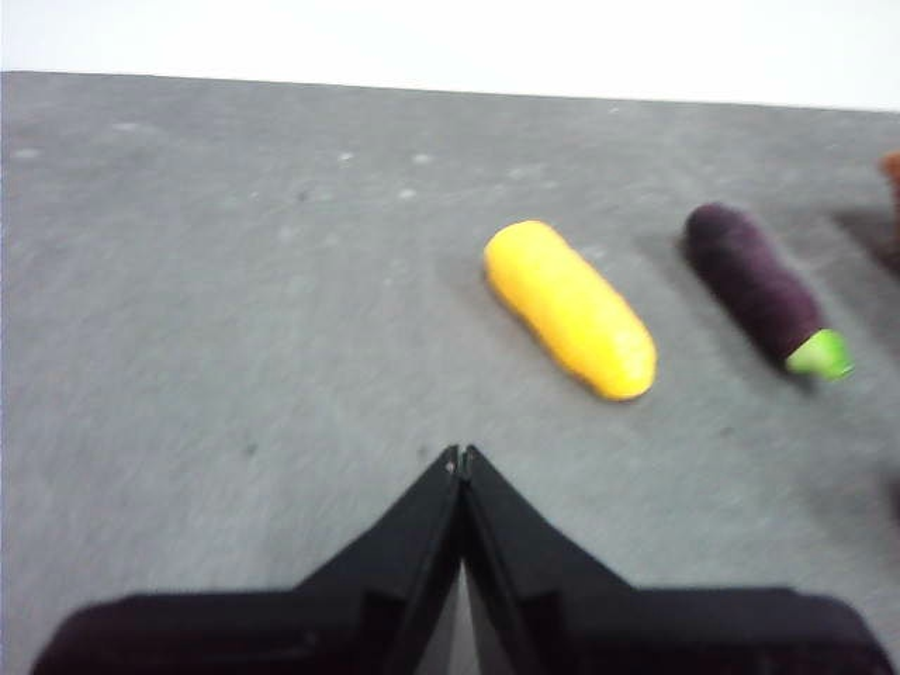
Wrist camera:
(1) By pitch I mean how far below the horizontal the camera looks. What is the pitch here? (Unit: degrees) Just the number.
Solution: 37
